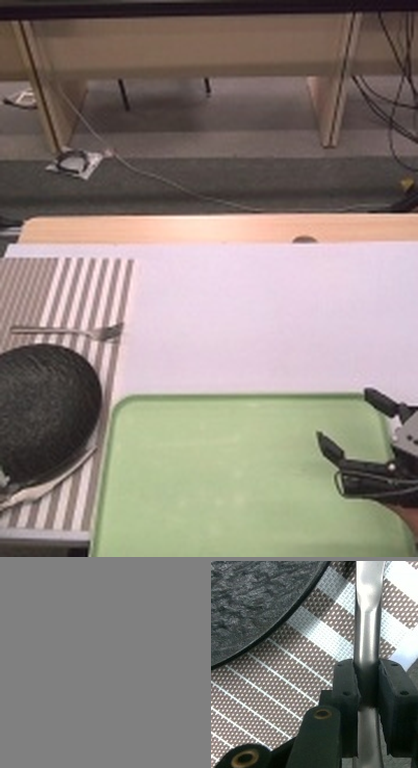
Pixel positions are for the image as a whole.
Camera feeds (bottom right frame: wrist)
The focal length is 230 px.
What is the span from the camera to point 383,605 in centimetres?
10.2

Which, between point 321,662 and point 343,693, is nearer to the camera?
point 343,693

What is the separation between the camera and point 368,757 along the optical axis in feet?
0.295

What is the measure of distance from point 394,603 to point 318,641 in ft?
0.134

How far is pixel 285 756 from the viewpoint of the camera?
0.221ft

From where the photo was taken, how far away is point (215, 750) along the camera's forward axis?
13.8 centimetres

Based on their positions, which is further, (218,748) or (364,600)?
(218,748)

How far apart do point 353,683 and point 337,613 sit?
43 millimetres

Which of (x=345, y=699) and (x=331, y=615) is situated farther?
(x=331, y=615)

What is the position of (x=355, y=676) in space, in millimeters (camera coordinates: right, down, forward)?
(15, 5, 83)

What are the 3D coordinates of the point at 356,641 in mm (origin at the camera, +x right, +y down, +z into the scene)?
(17, -9, 90)

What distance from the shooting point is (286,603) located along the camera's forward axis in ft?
0.294

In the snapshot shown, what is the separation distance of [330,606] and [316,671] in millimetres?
33

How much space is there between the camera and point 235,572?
99mm

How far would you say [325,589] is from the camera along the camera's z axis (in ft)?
0.350

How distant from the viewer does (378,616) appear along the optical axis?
8.5 centimetres

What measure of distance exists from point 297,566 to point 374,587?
3.0 cm
